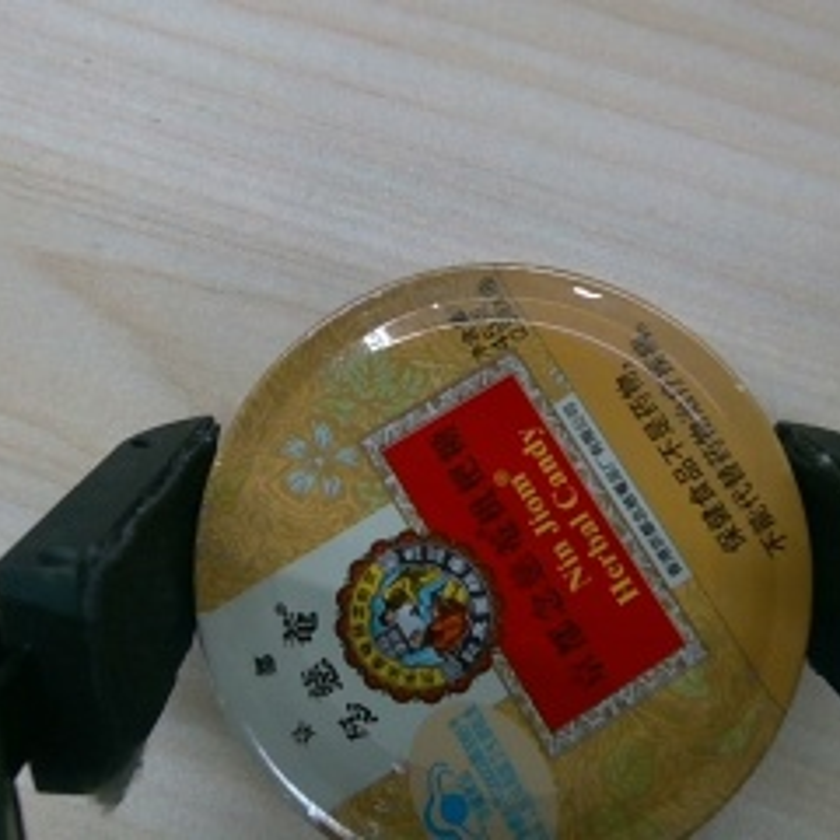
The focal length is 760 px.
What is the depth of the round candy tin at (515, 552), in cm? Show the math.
Physical size ≈ 6.1 cm
Opposite edges: (201, 548), (806, 556)
Apparent size = √((806 - 201)² + (556 - 548)²) = 605 px
Depth = focal length · physical size / apparent size = 760 · 6.1 / 605 = 7.7 cm
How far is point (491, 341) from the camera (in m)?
0.079
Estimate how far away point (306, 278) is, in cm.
11.6
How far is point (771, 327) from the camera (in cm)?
11.8
